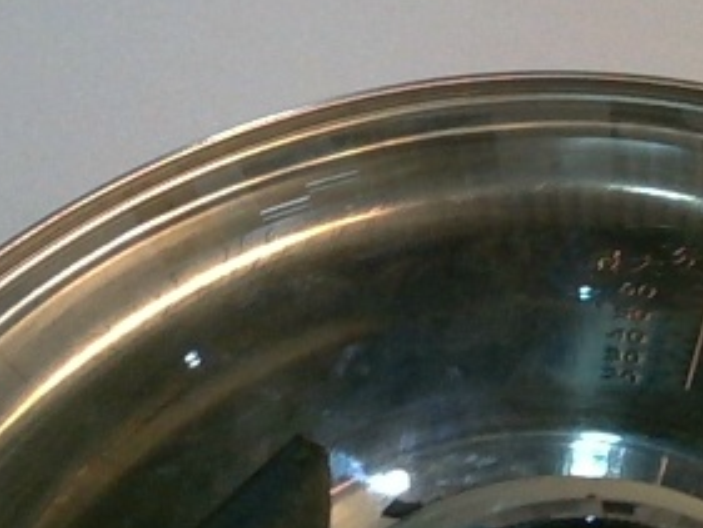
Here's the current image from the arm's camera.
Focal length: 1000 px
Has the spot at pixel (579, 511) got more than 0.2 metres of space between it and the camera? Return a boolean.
false
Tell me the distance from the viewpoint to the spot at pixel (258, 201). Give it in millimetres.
176
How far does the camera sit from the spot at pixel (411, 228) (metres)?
0.177
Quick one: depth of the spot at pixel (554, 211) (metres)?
0.175
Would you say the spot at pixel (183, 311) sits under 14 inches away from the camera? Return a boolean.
true
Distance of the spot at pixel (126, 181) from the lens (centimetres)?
16.8
